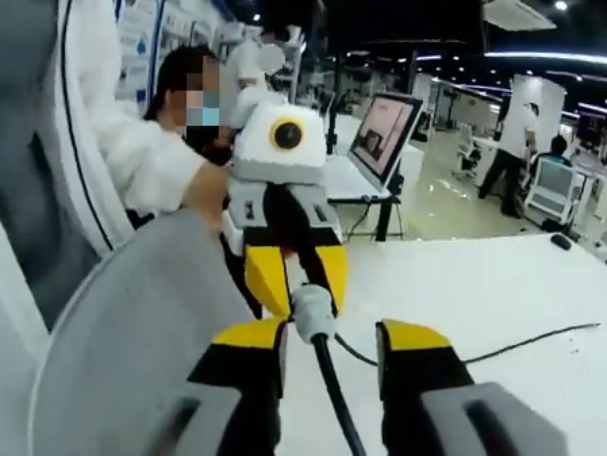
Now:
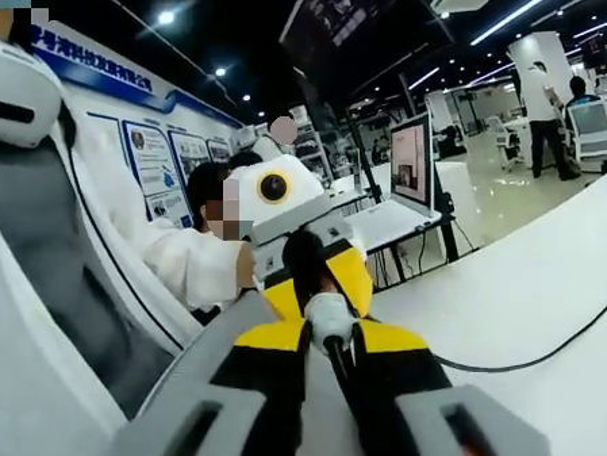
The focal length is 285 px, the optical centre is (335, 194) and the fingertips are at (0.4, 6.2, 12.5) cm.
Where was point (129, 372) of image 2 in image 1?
[54, 269]
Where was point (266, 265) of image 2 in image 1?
[245, 212]
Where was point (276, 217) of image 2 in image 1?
[270, 163]
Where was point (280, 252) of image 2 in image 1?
[260, 202]
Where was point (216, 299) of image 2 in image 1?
[155, 207]
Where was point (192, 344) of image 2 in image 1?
[123, 247]
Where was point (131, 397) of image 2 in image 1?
[53, 298]
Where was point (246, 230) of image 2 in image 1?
[233, 159]
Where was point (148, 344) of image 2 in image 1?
[77, 237]
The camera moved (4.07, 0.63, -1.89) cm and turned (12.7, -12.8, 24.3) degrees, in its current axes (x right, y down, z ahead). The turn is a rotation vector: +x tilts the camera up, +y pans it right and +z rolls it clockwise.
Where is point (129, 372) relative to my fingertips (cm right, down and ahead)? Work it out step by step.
Match in image 1: (54, 269)
Lens distortion: too large to triangulate
Depth ≈ 17.0 cm
Right of the camera ≈ -18.9 cm
Down from the camera ≈ 16.3 cm
Offset = (right, down, depth) - fingertips = (-18.9, 16.3, 17.0) - (0.4, 6.2, 12.5) = (-19.3, 10.1, 4.5) cm
Between the fingers? no
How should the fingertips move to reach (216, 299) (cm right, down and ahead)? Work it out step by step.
Match in image 1: (155, 207)
Lens distortion: too large to triangulate
Depth ≈ 32.8 cm
Right of the camera ≈ -15.2 cm
Down from the camera ≈ 13.6 cm
Offset = (right, down, depth) - fingertips = (-15.2, 13.6, 32.8) - (0.4, 6.2, 12.5) = (-15.6, 7.4, 20.3) cm
Between the fingers? no
